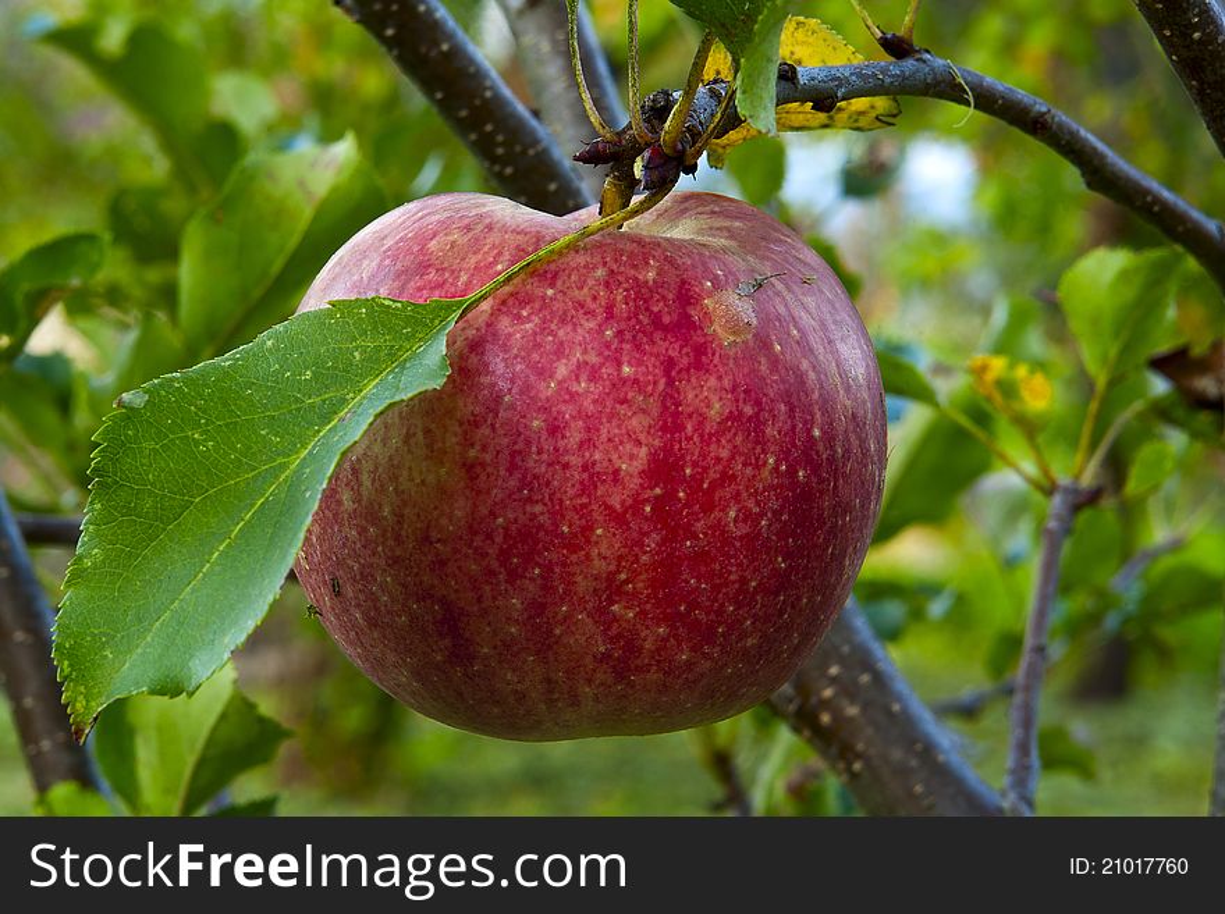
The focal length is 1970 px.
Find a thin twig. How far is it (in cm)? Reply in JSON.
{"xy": [1037, 654], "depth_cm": 42.2}
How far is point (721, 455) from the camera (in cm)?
25.4
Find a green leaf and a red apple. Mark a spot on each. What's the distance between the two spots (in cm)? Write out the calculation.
Green leaf: at (226, 491), depth ≈ 23.8 cm
Red apple: at (602, 469), depth ≈ 25.2 cm
Difference across the image ≈ 4.5 cm
Depth difference = 25.2 − 23.8 = 1.4 cm
Straight-line distance = √(difference across the image² + depth difference²) = √(4.5² + 1.4²) = 4.7 cm
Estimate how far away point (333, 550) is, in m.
0.269
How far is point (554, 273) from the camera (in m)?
0.258
